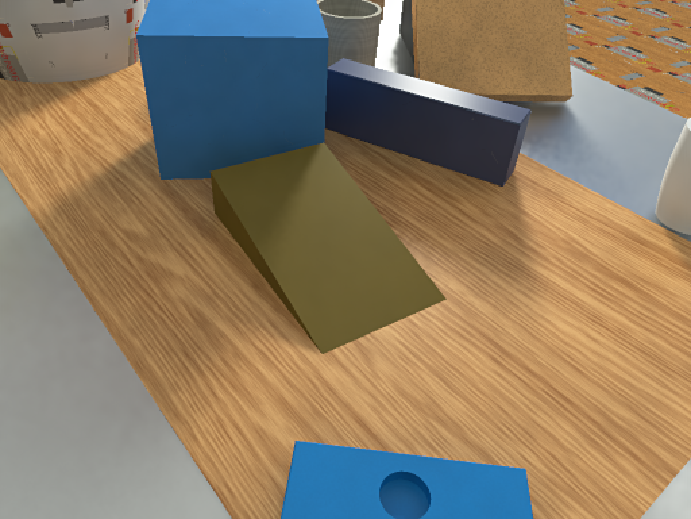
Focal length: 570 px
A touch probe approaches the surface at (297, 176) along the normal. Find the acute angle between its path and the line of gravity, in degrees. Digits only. 13
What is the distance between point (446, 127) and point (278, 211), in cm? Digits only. 13.3
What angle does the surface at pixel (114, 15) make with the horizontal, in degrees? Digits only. 77
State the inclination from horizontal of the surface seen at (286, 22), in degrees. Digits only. 0
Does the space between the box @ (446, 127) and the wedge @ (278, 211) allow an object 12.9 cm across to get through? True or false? False.
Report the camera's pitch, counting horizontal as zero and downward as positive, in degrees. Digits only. 40
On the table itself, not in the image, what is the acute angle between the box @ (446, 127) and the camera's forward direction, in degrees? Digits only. 63
